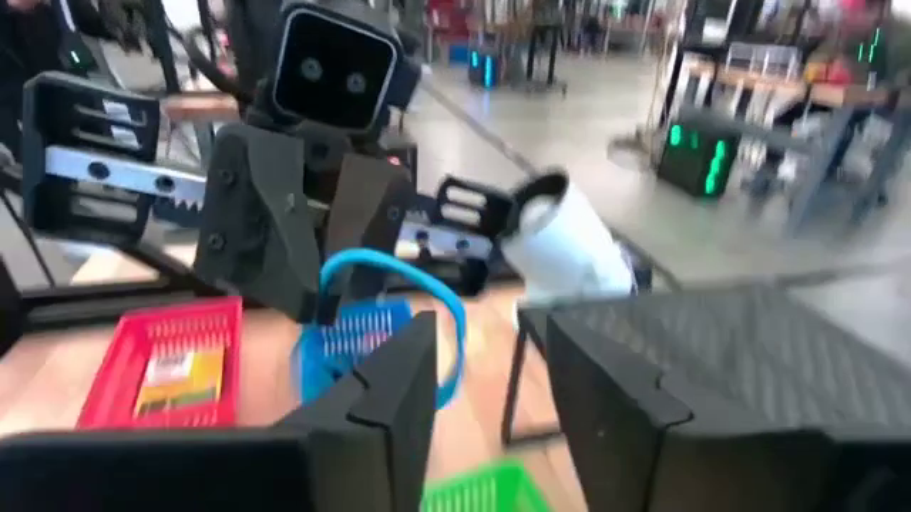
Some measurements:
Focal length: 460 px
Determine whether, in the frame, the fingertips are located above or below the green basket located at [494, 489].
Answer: above
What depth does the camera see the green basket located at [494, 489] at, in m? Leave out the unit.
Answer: 0.337
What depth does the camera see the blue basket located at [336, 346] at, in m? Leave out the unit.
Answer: 0.494
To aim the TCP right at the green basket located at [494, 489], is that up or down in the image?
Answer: down
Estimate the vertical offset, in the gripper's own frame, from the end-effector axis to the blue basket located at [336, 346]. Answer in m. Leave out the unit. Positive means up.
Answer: -0.211
